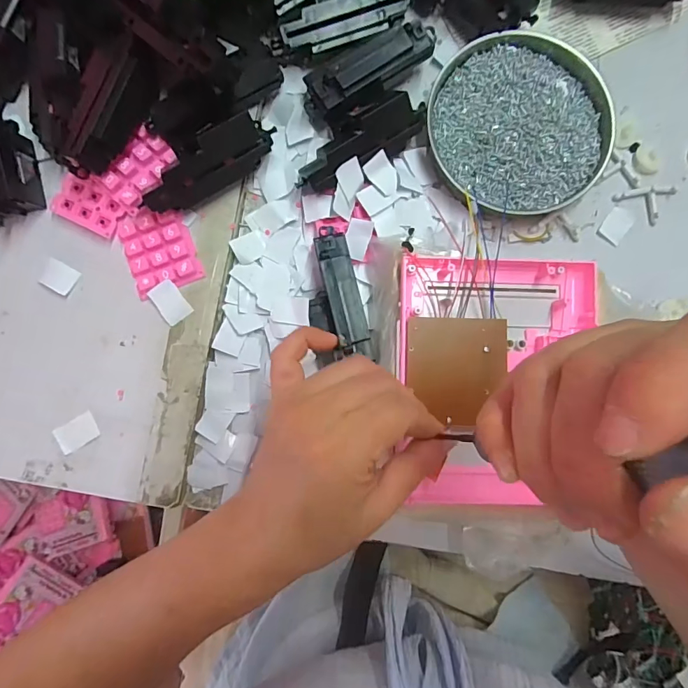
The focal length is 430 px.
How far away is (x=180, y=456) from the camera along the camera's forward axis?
0.308m

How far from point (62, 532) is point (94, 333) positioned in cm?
73.2

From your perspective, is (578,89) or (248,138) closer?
(248,138)

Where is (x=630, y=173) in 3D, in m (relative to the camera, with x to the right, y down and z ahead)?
(0.225, -0.134, 0.339)

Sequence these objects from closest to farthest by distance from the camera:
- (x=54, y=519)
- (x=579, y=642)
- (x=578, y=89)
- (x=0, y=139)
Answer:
(x=0, y=139), (x=578, y=89), (x=579, y=642), (x=54, y=519)

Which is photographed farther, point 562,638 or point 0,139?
point 562,638

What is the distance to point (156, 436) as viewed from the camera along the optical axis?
31.0 centimetres

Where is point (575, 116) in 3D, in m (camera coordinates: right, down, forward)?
(0.174, -0.171, 0.325)

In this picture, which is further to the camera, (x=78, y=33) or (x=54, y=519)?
(x=54, y=519)

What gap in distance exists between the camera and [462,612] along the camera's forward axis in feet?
1.167

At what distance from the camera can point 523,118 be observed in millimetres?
323

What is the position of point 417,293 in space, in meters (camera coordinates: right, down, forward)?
(0.050, -0.035, 0.297)

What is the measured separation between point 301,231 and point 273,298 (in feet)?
0.184

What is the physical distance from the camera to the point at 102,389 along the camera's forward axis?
12.29 inches

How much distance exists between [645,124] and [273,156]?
0.971 ft

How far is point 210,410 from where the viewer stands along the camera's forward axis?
0.319 m

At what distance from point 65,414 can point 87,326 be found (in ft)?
0.214

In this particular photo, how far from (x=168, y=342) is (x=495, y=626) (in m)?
0.340

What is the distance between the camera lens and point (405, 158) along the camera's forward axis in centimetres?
32.8

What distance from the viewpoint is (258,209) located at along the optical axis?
0.331 metres

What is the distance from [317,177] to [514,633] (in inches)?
15.35

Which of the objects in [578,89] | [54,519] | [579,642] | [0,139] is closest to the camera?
[0,139]

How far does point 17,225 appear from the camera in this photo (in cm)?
32.4
